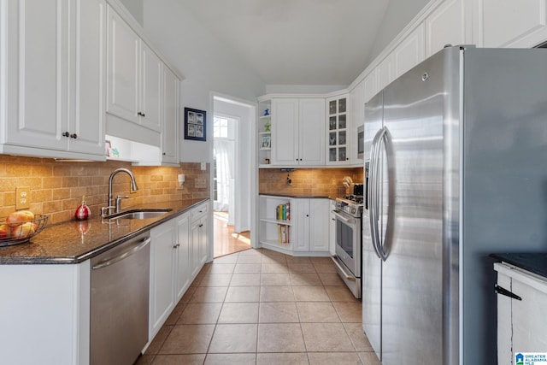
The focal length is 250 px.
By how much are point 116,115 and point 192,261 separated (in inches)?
63.1

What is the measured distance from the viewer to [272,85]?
4547mm

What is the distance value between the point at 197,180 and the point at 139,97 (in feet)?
4.84

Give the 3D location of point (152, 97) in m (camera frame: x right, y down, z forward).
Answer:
(-1.16, -0.81, 2.42)

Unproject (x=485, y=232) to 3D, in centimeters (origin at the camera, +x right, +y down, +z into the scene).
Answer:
(85, 20, 101)

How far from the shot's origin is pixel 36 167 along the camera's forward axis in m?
1.55

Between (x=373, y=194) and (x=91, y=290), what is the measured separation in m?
1.53

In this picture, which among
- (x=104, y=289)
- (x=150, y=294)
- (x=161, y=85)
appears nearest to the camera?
(x=104, y=289)

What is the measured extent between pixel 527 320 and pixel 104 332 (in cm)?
172

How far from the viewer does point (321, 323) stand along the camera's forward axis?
6.92 feet

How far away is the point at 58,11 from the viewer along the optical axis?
1280 mm

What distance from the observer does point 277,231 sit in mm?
4352

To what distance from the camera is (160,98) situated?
2.59 meters

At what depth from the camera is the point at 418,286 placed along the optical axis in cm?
118

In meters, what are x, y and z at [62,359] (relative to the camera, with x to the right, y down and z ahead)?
(-0.87, 0.73, 1.04)

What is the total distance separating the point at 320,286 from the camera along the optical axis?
280 centimetres

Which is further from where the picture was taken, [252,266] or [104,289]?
[252,266]

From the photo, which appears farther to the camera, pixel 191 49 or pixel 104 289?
pixel 191 49

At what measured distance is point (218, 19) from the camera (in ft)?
11.3

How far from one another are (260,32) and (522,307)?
12.8ft

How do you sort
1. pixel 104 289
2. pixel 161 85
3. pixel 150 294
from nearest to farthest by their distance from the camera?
pixel 104 289, pixel 150 294, pixel 161 85

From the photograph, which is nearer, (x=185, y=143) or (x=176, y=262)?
(x=176, y=262)

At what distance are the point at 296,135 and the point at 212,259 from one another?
224 cm
